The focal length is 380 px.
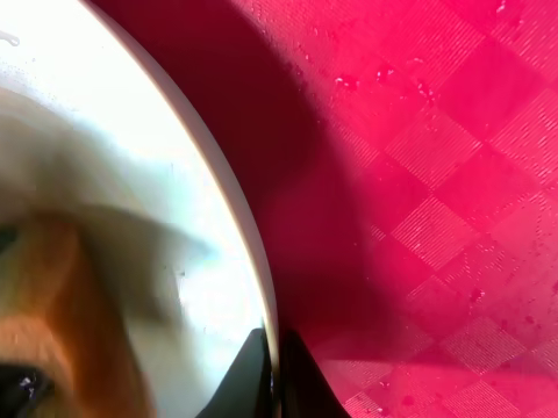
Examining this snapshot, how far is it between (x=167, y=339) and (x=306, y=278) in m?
0.045

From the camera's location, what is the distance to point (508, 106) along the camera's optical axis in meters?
0.064

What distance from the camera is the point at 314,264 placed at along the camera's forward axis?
8.7cm

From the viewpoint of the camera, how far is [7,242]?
9.8cm

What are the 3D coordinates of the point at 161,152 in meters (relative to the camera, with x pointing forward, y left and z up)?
(0.082, 0.026, 0.012)

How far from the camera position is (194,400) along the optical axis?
109mm

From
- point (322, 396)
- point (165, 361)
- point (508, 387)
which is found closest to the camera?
point (322, 396)

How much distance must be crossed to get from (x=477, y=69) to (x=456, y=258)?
0.118 ft

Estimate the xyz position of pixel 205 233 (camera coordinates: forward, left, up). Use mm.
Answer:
(87, 17, -6)

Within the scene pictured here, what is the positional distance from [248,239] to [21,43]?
0.219ft

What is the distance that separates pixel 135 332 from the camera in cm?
10.7

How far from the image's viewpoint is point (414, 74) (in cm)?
6.7

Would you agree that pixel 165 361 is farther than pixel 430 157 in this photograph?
Yes

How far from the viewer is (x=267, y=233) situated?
89mm

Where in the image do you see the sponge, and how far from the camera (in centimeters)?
(11, 303), 9.2 centimeters

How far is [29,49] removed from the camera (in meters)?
0.082

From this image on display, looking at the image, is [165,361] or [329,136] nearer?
[329,136]

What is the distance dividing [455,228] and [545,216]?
15 mm
